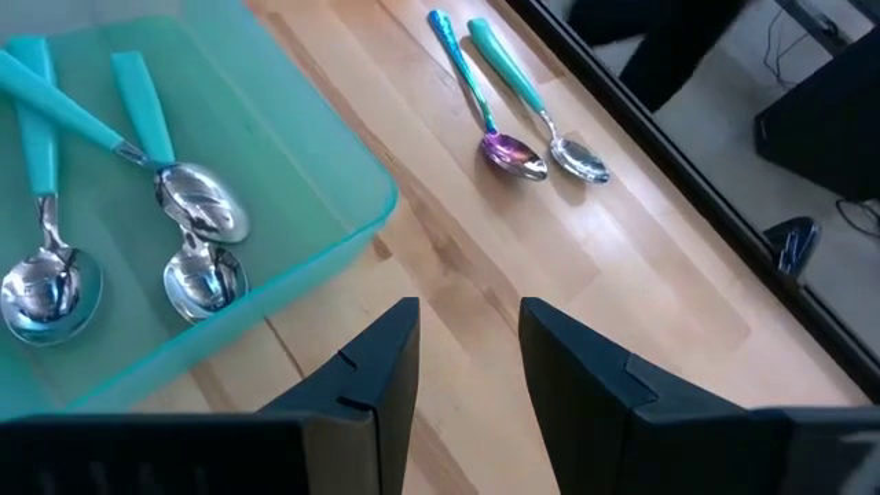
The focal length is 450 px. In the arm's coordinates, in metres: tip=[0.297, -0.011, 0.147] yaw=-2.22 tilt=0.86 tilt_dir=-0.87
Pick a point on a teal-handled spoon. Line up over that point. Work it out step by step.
Teal-handled spoon: at (52, 283)
Where the gripper would land: (385, 407)
Gap right in the image ~ -0.162 m
Gap up in the image ~ 0.044 m
Image right, in the arm's axes = (cos(yaw), sin(yaw)) = (cos(-2.22), sin(-2.22)) = (-0.605, -0.797)
Image up, in the arm's axes = (-sin(yaw), cos(yaw)) = (0.797, -0.605)
Move = gap right * image right + gap up * image up = -0.162 * (-0.605, -0.797) + 0.044 * (0.797, -0.605) = (0.133, 0.102) m
New position = tip + move = (0.297, -0.011) + (0.133, 0.102) = (0.430, 0.091) m
Distance to move = sqrt(0.133**2 + 0.102**2) = 0.168 m
Lined up already (within 0.02 m)? 0.168 >= 0.02, so no
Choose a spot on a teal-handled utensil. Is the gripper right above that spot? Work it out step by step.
Teal-handled utensil: at (579, 160)
Where the gripper would land: (385, 407)
Gap right in the image ~ 0.148 m
Gap up in the image ~ 0.197 m
Image right, in the arm's axes = (cos(yaw), sin(yaw)) = (cos(-2.22), sin(-2.22)) = (-0.605, -0.797)
Image up, in the arm's axes = (-sin(yaw), cos(yaw)) = (0.797, -0.605)
Move = gap right * image right + gap up * image up = 0.148 * (-0.605, -0.797) + 0.197 * (0.797, -0.605) = (0.067, -0.237) m
New position = tip + move = (0.297, -0.011) + (0.067, -0.237) = (0.364, -0.248) m
Distance to move = sqrt(0.067**2 + (-0.237)**2) = 0.246 m
Lined up (within 0.02 m)? 0.246 >= 0.02, so no
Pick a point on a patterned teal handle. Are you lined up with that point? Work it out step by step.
Patterned teal handle: at (444, 25)
Where the gripper would land: (385, 407)
Gap right in the image ~ 0.035 m
Gap up in the image ~ 0.330 m
Image right, in the arm's axes = (cos(yaw), sin(yaw)) = (cos(-2.22), sin(-2.22)) = (-0.605, -0.797)
Image up, in the arm's axes = (-sin(yaw), cos(yaw)) = (0.797, -0.605)
Move = gap right * image right + gap up * image up = 0.035 * (-0.605, -0.797) + 0.330 * (0.797, -0.605) = (0.242, -0.228) m
New position = tip + move = (0.297, -0.011) + (0.242, -0.228) = (0.539, -0.239) m
Distance to move = sqrt(0.242**2 + (-0.228)**2) = 0.332 m
Lined up (within 0.02 m)? 0.332 >= 0.02, so no
